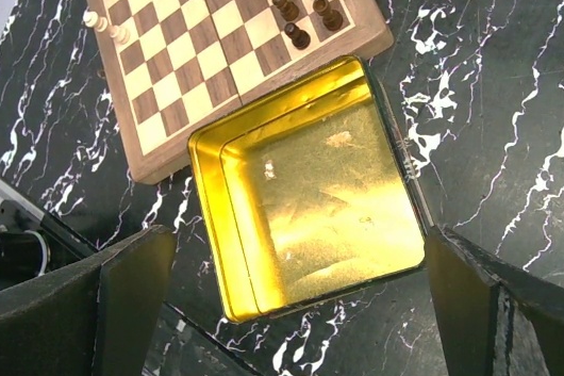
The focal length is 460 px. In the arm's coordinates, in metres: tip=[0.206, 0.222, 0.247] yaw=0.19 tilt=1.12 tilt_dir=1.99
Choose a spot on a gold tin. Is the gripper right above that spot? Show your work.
Gold tin: pixel (308, 211)
Where the gripper would land: (437, 257)
Offset right in the picture ≈ -0.109 m
Offset up in the picture ≈ 0.042 m
Picture right, in the arm's axes = (cos(yaw), sin(yaw)) = (cos(0.19), sin(0.19)) = (0.982, 0.189)
Picture up, in the arm's axes = (-sin(yaw), cos(yaw)) = (-0.189, 0.982)
Move = offset right * picture right + offset up * picture up = -0.109 * (0.982, 0.189) + 0.042 * (-0.189, 0.982) = (-0.115, 0.021) m
Goal = tip + move = (0.206, 0.222) + (-0.115, 0.021) = (0.091, 0.243) m
Length of the move = sqrt((-0.115)^2 + 0.021^2) = 0.117 m
Lined up (within 0.02 m)? 0.117 >= 0.02, so no
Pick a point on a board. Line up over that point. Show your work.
Board: pixel (208, 54)
Where the gripper would land: (437, 257)
Offset right in the picture ≈ -0.200 m
Offset up in the picture ≈ 0.196 m
Picture right, in the arm's axes = (cos(yaw), sin(yaw)) = (cos(0.19), sin(0.19)) = (0.982, 0.189)
Picture up, in the arm's axes = (-sin(yaw), cos(yaw)) = (-0.189, 0.982)
Move = offset right * picture right + offset up * picture up = -0.200 * (0.982, 0.189) + 0.196 * (-0.189, 0.982) = (-0.233, 0.155) m
Goal = tip + move = (0.206, 0.222) + (-0.233, 0.155) = (-0.027, 0.377) m
Length of the move = sqrt((-0.233)^2 + 0.155^2) = 0.280 m
Lined up to begin with (within 0.02 m)? 0.280 >= 0.02, so no
